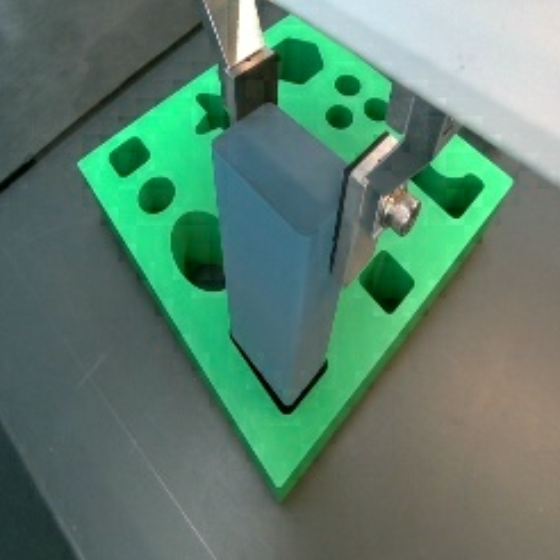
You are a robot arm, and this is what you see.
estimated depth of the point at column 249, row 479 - 223 mm
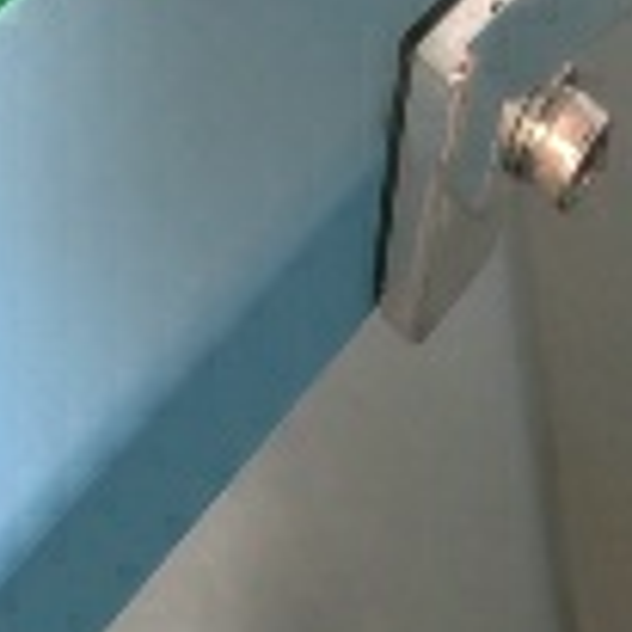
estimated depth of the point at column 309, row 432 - 332 mm
